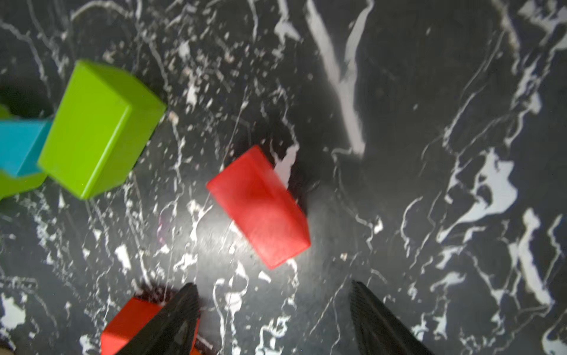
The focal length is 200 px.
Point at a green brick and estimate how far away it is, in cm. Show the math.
Location: (109, 115)
Endpoints: (64, 186), (128, 73)
Apparent span = sqrt((128 - 64)^2 + (186 - 73)^2) = 130 px
Real span: about 6.7 cm
Distance = focal length * real span / apparent span = 200 * 6.7 / 130 = 10.3 cm
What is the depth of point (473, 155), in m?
0.115
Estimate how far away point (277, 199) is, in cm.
10.2
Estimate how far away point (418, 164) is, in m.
0.119
